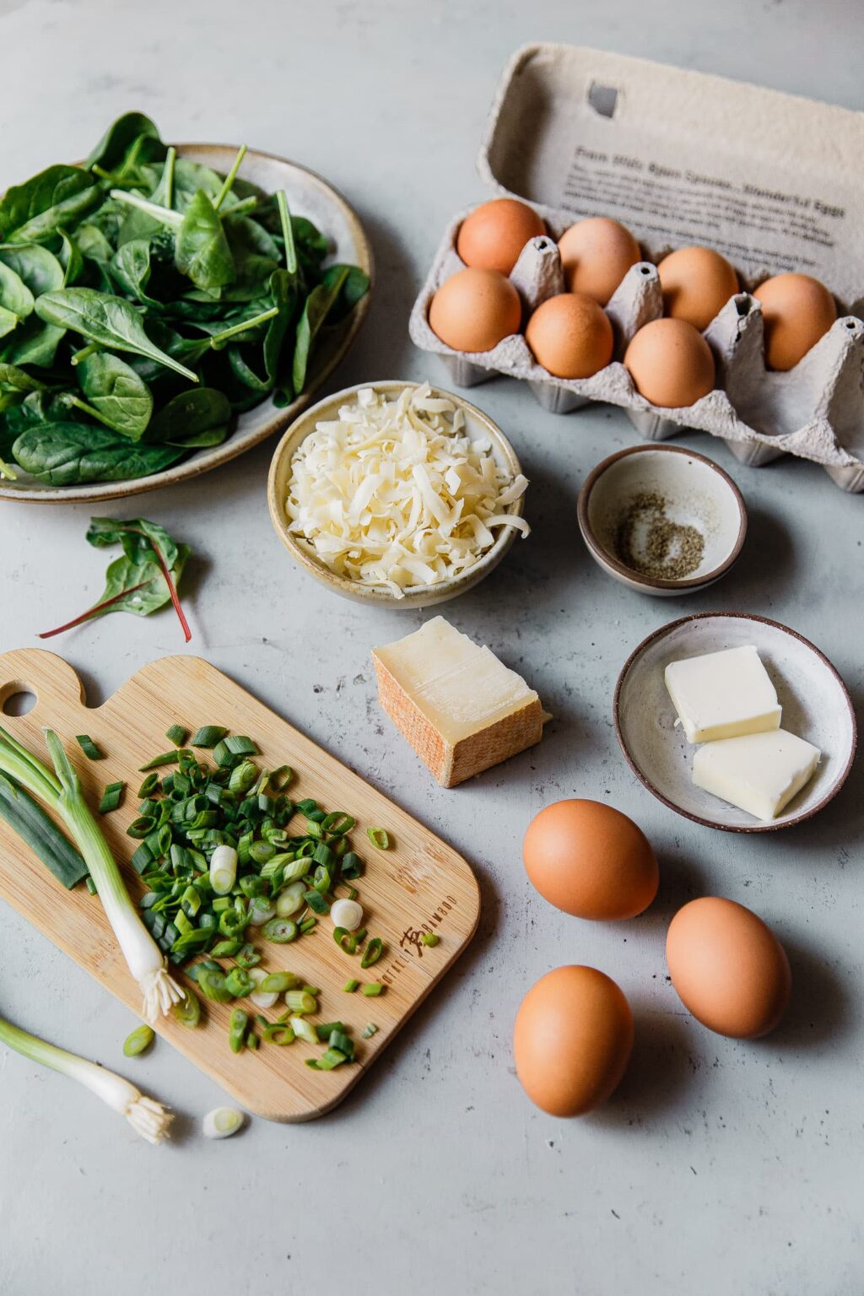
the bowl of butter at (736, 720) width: 10 centimeters
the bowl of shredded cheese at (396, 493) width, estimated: 11 centimeters
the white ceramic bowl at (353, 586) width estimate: 11 centimeters
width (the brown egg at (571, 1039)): 4 centimeters
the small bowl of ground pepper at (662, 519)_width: 8 centimeters
